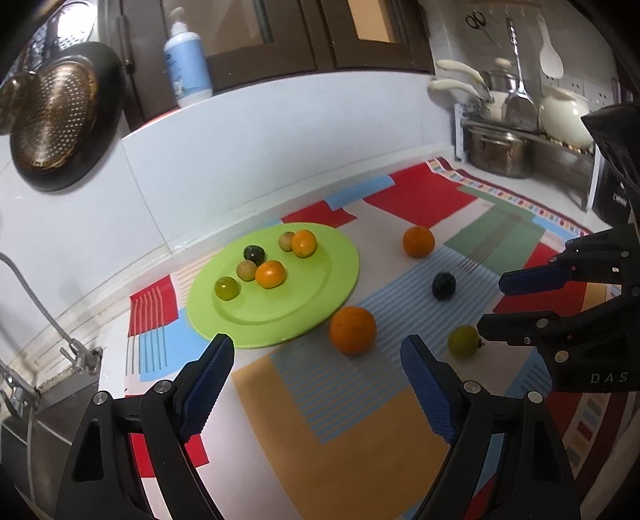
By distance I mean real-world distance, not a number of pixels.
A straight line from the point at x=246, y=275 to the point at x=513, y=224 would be 41.1 centimeters long.
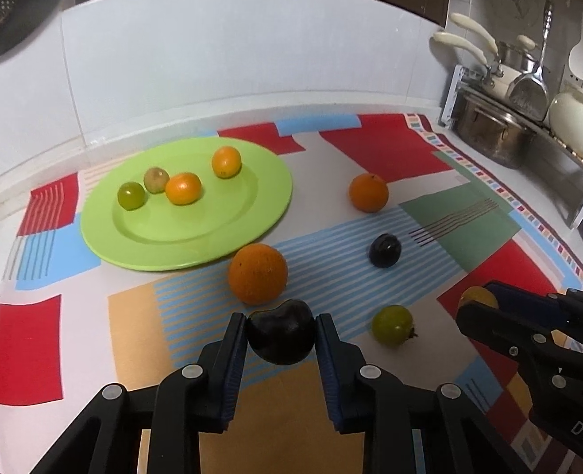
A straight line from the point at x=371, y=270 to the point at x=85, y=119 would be 38.5 centimeters long.
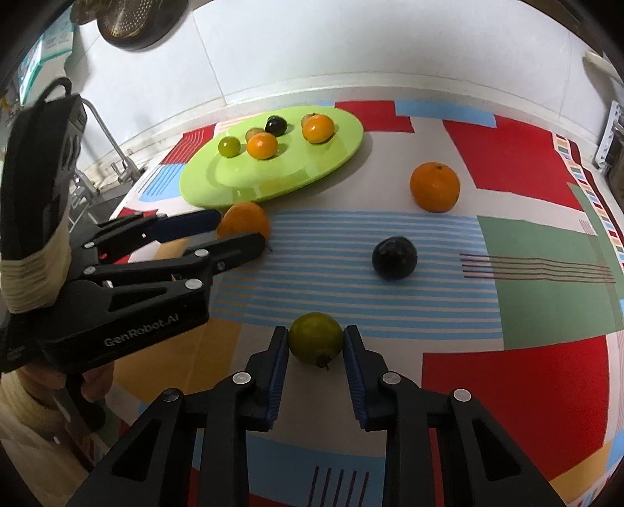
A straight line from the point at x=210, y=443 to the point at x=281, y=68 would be 40.8 centimeters long.
